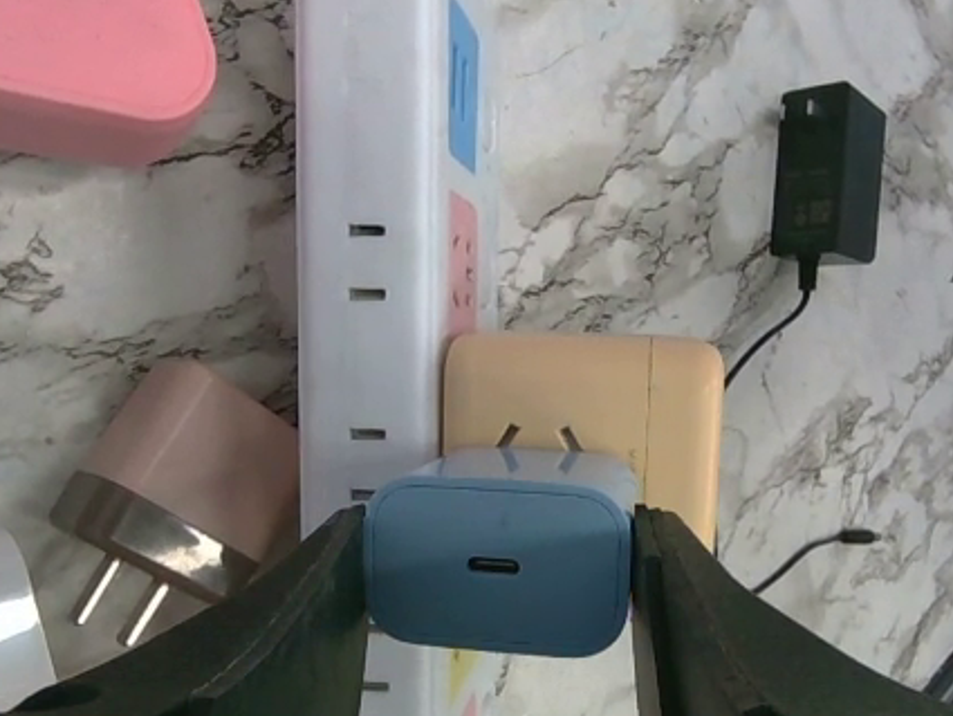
From the viewpoint of this photo, the black plug @ <833, 129> is thirty-eight centimetres away.
The span of the black plug @ <833, 129> from edge to edge is five centimetres.
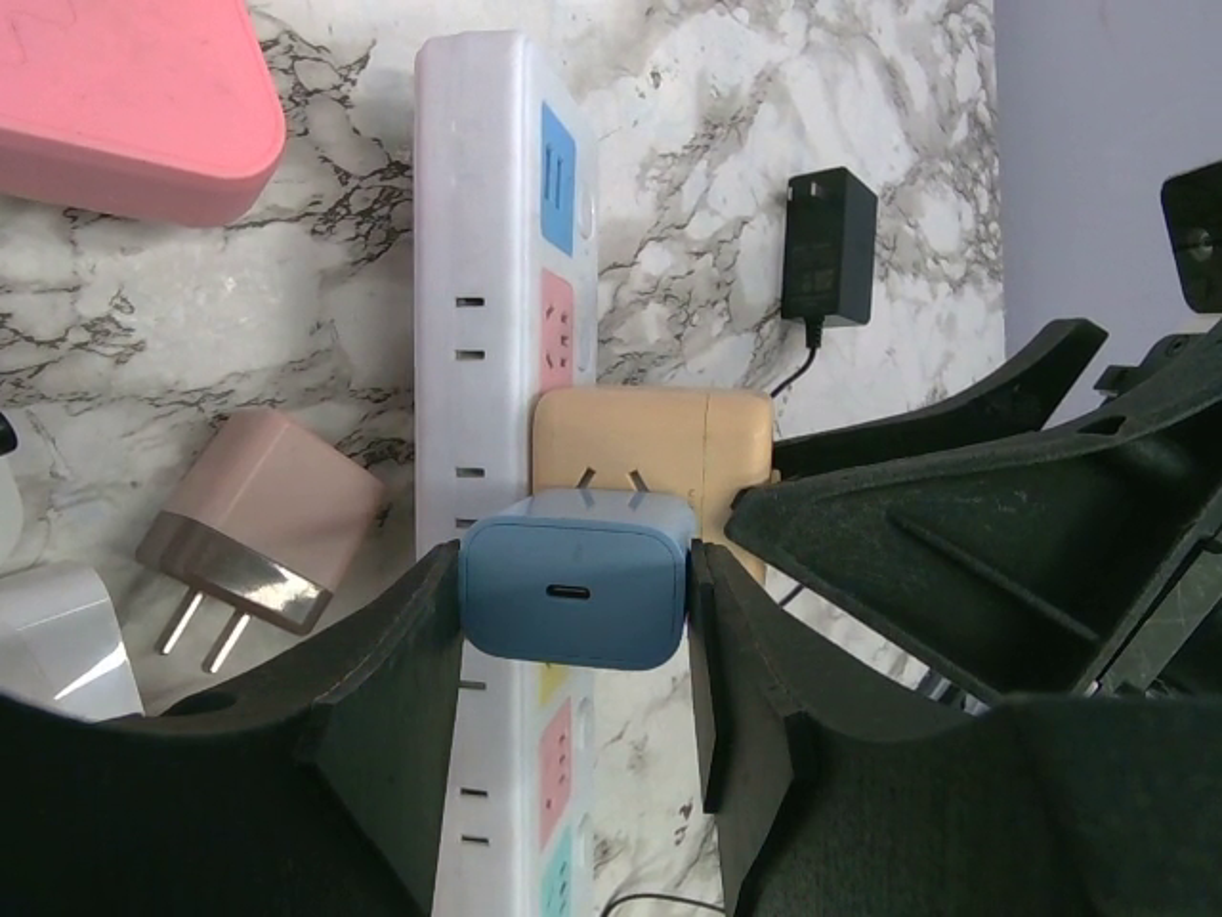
From the viewpoint of this photo, the blue charger is fourteen centimetres away.
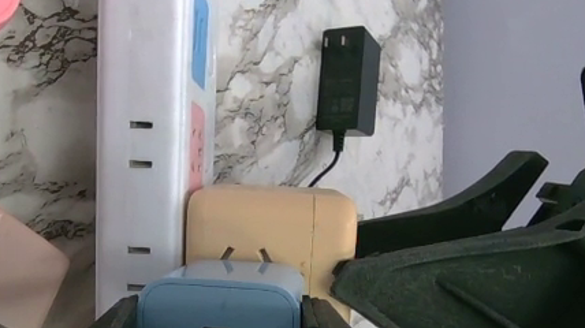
From the viewpoint of this photo, the blue charger is fourteen centimetres away.
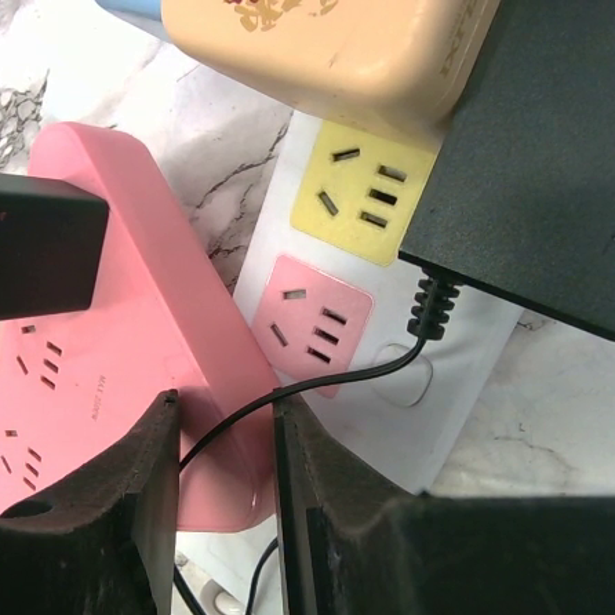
From the viewpoint of this photo, the white power strip @ <401, 419> is eighteen centimetres away.
